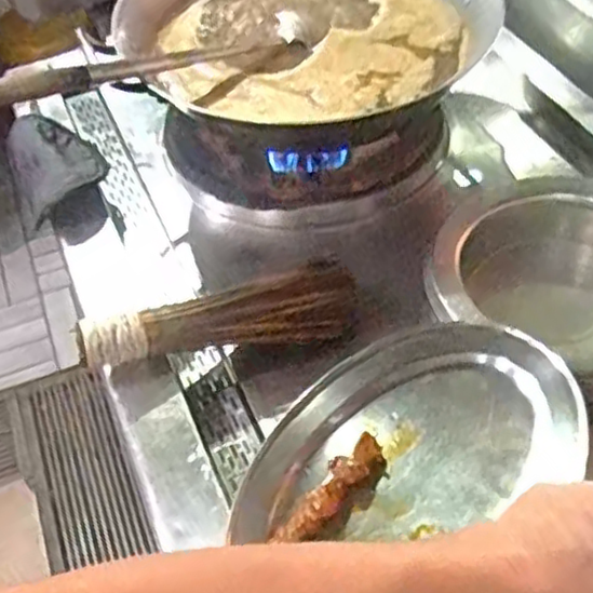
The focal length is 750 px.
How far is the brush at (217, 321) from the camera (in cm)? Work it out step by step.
Edges: (81, 361), (357, 293)
True size parallel to the image plane ≈ 30.0 cm
Size in the image = √((357 - 81)² + (361 - 293)²) = 284 px
Depth = focal length · true size / size in the image = 750 · 30.0 / 284 = 79.2 cm
